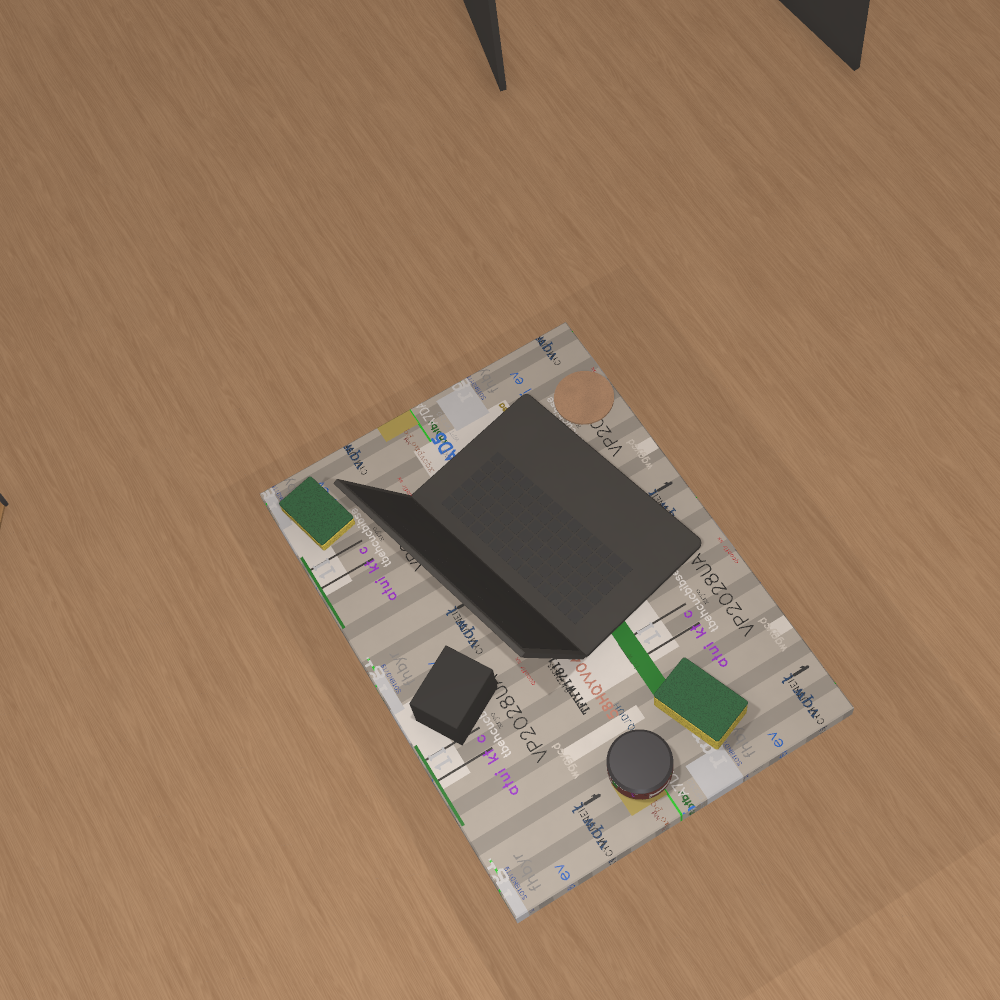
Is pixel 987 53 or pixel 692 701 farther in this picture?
pixel 987 53

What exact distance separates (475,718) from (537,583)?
0.682 feet

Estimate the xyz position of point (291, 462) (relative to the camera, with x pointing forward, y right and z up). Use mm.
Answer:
(3124, -385, 69)

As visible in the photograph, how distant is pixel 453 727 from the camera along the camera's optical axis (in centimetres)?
215.6

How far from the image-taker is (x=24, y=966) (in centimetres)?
275.4

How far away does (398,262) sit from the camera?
3.30 m

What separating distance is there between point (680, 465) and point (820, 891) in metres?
0.80

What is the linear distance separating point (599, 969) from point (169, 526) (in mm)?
1110

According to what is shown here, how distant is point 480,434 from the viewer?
2405 mm

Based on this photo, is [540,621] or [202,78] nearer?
[540,621]

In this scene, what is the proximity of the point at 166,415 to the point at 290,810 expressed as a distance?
81.8 cm

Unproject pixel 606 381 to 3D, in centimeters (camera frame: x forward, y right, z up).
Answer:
(243.4, 15.3, 17.0)

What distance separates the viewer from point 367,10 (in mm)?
3592

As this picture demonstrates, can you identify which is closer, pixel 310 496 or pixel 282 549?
pixel 310 496

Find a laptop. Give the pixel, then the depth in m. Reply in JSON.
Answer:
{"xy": [535, 534], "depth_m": 2.328}

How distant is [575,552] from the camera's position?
231.1 centimetres

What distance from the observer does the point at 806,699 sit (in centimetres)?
220.3

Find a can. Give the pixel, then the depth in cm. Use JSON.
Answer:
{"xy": [639, 764], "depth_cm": 214.8}

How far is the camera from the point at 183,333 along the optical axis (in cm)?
327.1
